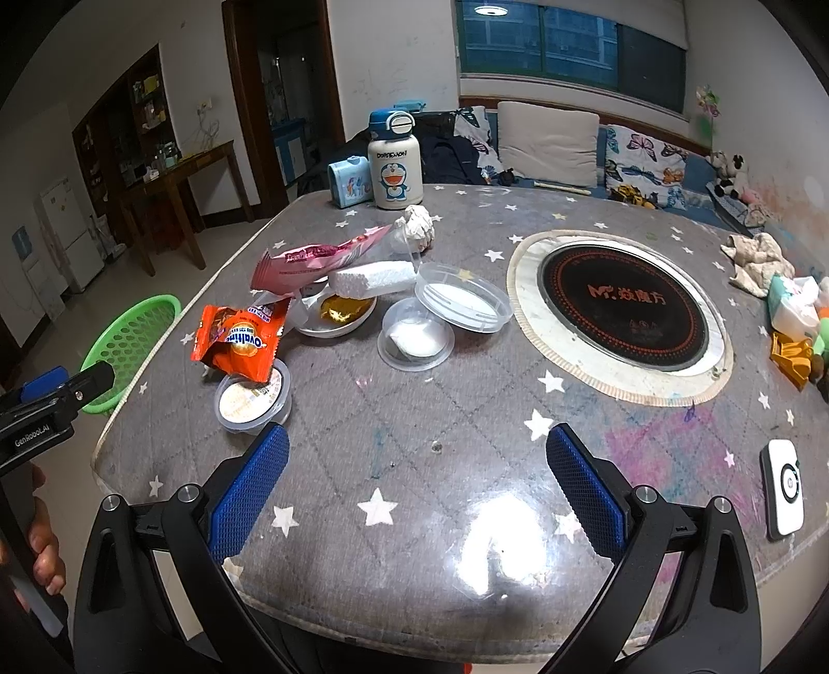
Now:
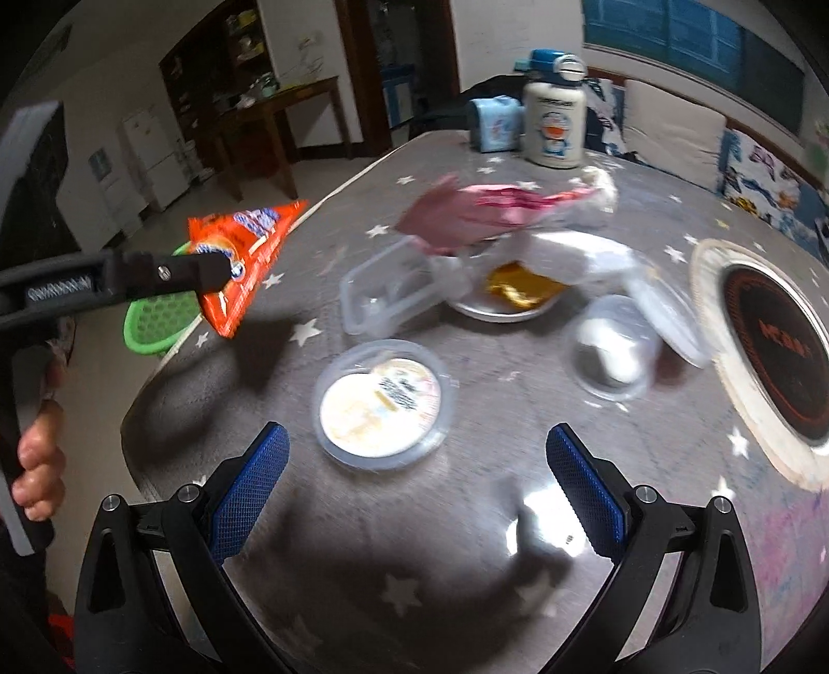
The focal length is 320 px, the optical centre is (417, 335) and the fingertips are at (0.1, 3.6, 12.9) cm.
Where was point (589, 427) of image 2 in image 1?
[399, 391]
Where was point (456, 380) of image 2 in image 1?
[306, 378]
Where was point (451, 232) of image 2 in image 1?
[283, 282]
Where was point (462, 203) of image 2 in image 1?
[278, 264]
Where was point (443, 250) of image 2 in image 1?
[286, 295]
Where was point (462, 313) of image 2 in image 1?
[307, 335]
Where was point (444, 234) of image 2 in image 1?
[279, 284]
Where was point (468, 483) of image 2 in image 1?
[317, 439]
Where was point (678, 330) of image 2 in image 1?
[459, 310]
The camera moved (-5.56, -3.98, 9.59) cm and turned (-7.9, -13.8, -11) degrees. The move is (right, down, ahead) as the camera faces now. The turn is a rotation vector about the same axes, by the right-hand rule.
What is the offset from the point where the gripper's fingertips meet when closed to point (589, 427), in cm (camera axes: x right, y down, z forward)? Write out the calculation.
Same point in image 1: (399, 391)
Lens distortion: too large to triangulate
Depth by eye ≈ 15.6 cm
Right of the camera ≈ 9.7 cm
Down from the camera ≈ 5.2 cm
From the fingertips = (right, down, depth) - fingertips = (9.7, 5.2, 15.6) - (0.1, 3.6, 12.9) = (9.6, 1.6, 2.7) cm
If I closed now, would that point be between the fingertips? no
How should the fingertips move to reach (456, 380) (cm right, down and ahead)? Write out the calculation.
Same point in image 1: (306, 378)
Lens distortion: too large to triangulate
Depth by eye ≈ 18.8 cm
Right of the camera = (x - centre x) * depth / focal length = (456 - 417) * 18.8 / 320 = 2.3 cm
Down from the camera = (y - centre y) * depth / focal length = (380 - 335) * 18.8 / 320 = 2.6 cm
From the fingertips = (right, down, depth) - fingertips = (2.3, 2.6, 18.8) - (0.1, 3.6, 12.9) = (2.2, -1.0, 5.9) cm
If I closed now, would that point be between the fingertips? no
